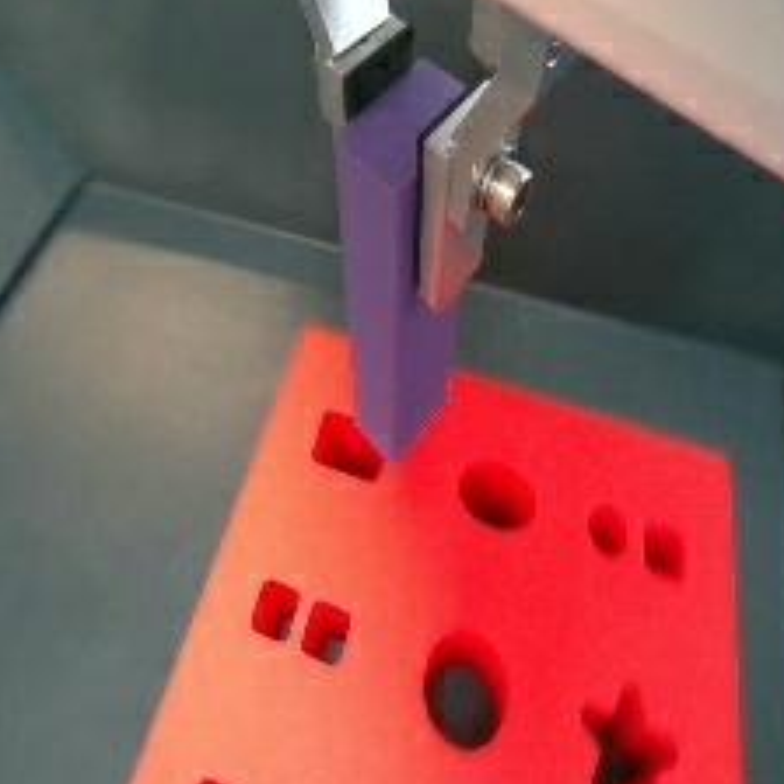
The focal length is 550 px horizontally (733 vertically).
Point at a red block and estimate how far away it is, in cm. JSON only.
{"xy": [537, 600], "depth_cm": 24.4}
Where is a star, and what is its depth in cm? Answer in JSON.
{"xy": [631, 757], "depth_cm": 23.2}
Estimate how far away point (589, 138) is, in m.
0.315
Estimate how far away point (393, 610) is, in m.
0.244
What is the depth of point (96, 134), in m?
0.428
